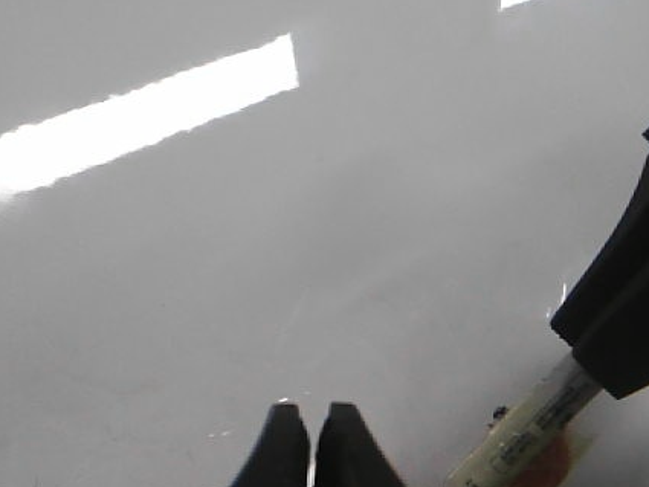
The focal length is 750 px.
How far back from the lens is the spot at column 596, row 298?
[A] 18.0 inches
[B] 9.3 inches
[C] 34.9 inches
[B] 9.3 inches
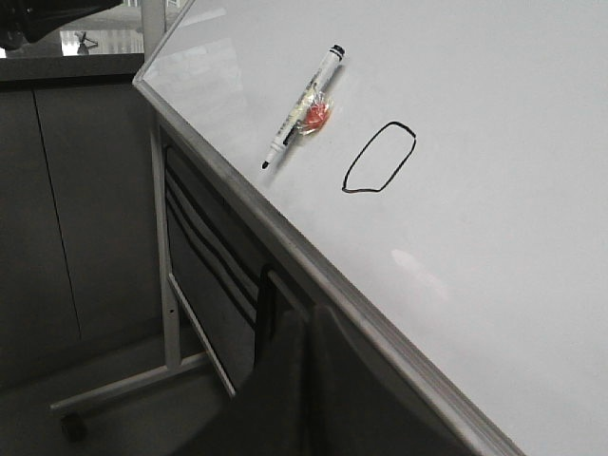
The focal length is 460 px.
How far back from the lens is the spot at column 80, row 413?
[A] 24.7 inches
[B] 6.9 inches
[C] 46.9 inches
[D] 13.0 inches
[C] 46.9 inches
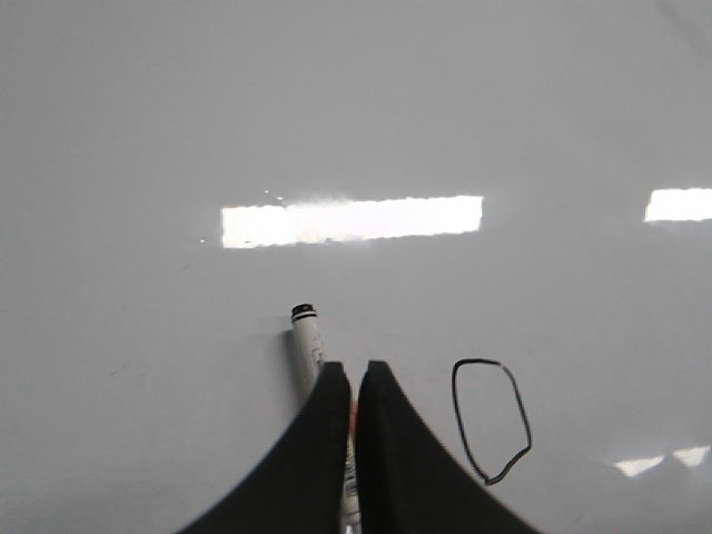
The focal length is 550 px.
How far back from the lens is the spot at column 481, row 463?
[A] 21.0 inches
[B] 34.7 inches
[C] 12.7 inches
[C] 12.7 inches
